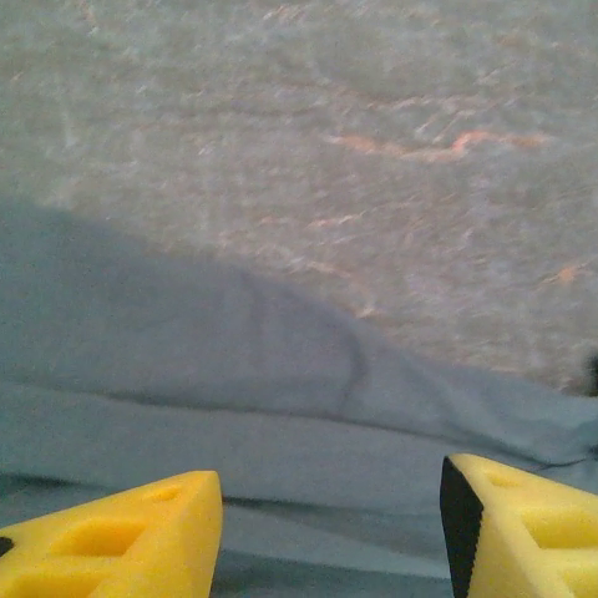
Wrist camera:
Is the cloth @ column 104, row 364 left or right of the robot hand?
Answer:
Looks like left.
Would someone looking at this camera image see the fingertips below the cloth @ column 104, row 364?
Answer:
Yes.
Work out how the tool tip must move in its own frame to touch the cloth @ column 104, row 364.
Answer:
It's 9.5 cm left, 4.1 cm down and 10.1 cm forward in the gripper's frame.
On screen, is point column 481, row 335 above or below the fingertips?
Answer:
In the photo, point column 481, row 335 is above the fingertips.
